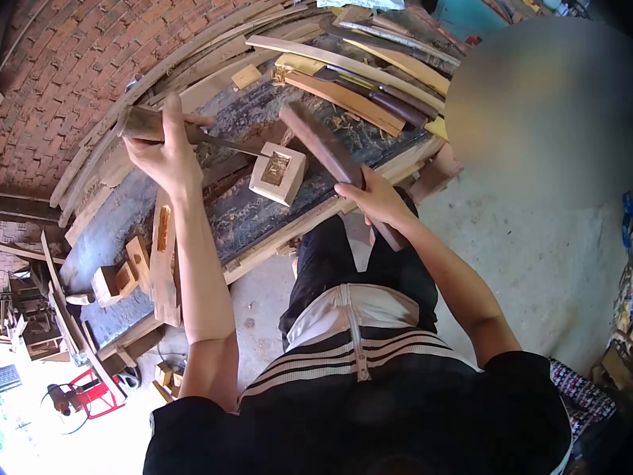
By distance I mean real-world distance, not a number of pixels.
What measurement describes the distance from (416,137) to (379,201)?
0.235 meters

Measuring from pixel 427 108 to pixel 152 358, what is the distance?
6.207 ft

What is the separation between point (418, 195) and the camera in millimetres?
1068

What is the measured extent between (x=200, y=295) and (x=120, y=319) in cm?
55.9

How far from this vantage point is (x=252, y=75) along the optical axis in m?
0.498

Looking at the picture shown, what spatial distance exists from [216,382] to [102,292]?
0.550 m

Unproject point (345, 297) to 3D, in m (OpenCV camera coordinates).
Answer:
(0.050, 0.103, 0.412)

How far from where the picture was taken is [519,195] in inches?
41.23

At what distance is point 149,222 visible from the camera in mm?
562

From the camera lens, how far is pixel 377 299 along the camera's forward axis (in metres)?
0.402

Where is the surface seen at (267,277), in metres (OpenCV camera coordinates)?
(-0.241, 0.195, 1.166)

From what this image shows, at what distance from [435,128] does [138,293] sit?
853 millimetres

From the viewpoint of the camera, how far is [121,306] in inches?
21.19

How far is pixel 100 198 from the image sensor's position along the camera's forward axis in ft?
2.656

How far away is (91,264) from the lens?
54.8cm

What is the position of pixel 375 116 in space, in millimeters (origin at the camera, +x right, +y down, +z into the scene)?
(129, -254, 461)

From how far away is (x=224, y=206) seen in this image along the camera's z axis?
50.7cm
